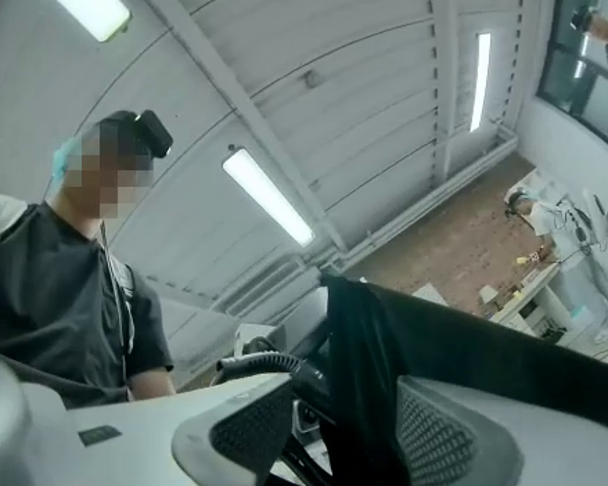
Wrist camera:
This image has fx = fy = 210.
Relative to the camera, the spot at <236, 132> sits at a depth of 163.4 centimeters.
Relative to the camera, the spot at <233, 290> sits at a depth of 275.0 centimeters.
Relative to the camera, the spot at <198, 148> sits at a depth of 160.5 centimeters.
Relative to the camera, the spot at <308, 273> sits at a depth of 285.3 centimeters.
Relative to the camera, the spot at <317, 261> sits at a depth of 293.0 centimeters.
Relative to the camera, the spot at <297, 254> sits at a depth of 281.5 centimeters.
